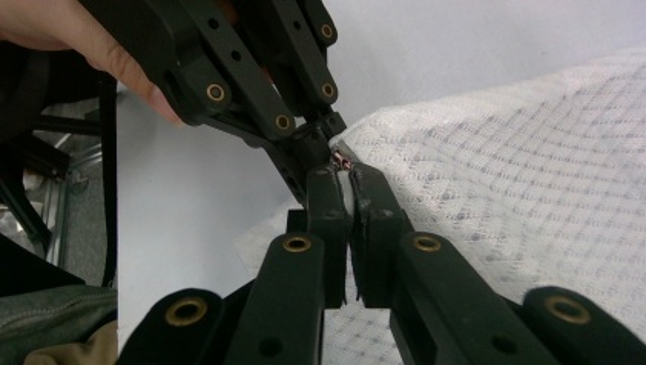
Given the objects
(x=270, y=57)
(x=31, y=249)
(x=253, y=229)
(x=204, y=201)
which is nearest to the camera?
(x=270, y=57)

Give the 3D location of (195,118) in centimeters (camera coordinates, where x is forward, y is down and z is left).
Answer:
(10.3, -2.0, 4.0)

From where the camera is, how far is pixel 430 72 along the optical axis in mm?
186

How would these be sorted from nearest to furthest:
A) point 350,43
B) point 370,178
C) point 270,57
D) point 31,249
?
point 370,178, point 270,57, point 350,43, point 31,249

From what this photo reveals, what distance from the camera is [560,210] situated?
13.6cm

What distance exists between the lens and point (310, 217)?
0.077 m

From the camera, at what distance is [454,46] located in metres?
0.189

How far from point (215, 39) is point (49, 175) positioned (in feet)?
4.549

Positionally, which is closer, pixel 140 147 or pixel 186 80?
pixel 186 80

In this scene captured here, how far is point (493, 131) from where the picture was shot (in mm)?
157

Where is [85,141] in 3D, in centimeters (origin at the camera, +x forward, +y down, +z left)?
(121.1, -14.9, 87.0)

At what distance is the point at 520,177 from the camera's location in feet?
0.479

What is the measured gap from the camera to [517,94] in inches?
6.50

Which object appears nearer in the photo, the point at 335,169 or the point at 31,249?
the point at 335,169

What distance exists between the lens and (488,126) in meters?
0.158

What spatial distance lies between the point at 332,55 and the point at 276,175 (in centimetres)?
8.6

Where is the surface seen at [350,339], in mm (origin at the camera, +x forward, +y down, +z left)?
(136, 64, -11)

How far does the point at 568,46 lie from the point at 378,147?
148mm

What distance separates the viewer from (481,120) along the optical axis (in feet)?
0.525

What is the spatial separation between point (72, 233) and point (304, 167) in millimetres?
1203

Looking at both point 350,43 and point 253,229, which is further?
point 350,43

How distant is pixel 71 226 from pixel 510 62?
1.261 meters

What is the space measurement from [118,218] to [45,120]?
1122 millimetres
